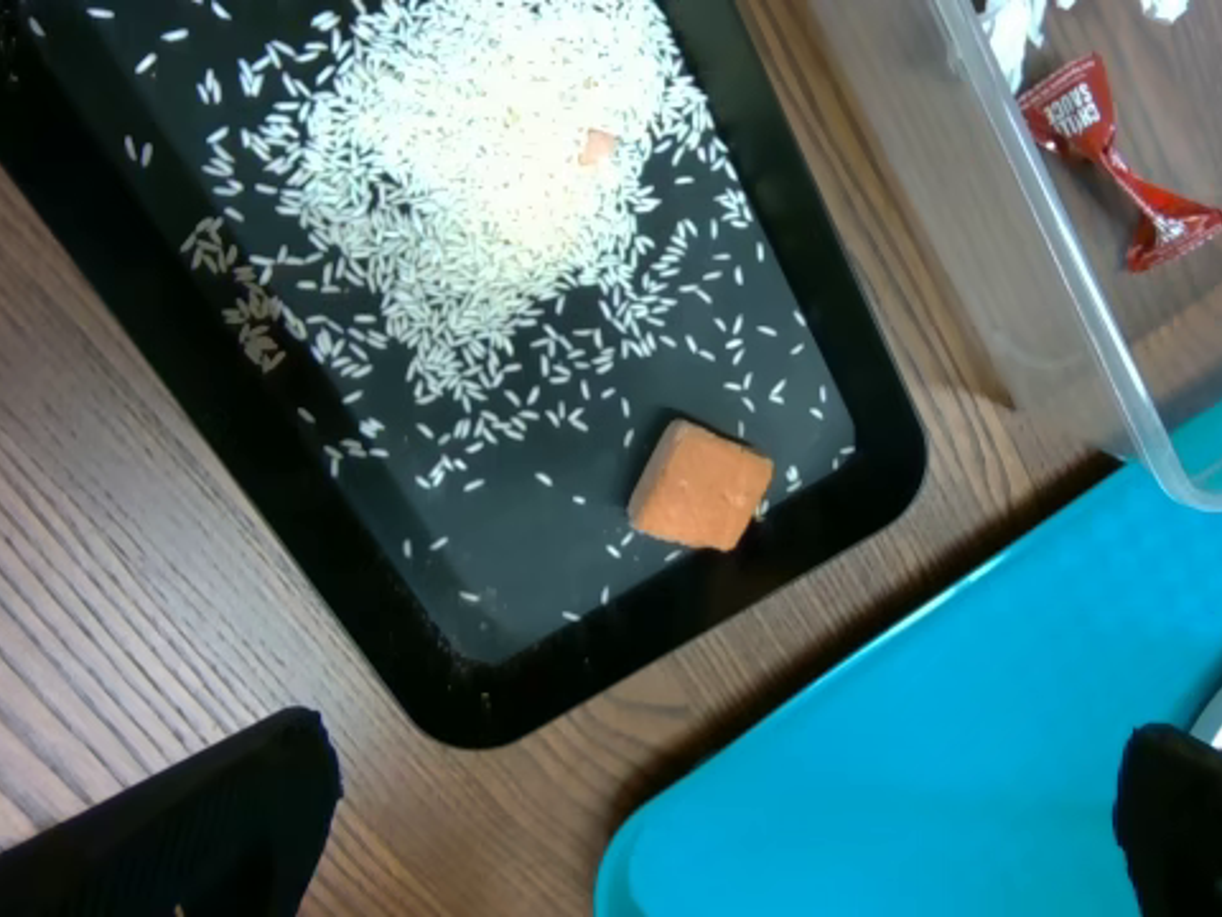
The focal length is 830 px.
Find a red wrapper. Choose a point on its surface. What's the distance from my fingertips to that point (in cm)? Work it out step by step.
Where the fingertips would meet: at (720, 754), depth: about 9.5 cm
Red wrapper: at (1067, 105), depth: about 27.8 cm
Ahead = object depth - fingertip depth = 27.8 - 9.5 = 18.3 cm
Right of the fingertips: about 11.6 cm
Down from the fingertips: about -15.4 cm
Total distance = sqrt(ahead^2 + right^2 + down^2) = sqrt(18.3^2 + 11.6^2 + (-15.4)^2) = 26.6 cm
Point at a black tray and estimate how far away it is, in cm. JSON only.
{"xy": [502, 622], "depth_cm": 29.3}
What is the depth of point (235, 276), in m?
0.25
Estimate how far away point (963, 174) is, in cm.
24.1
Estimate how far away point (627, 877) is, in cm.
32.4
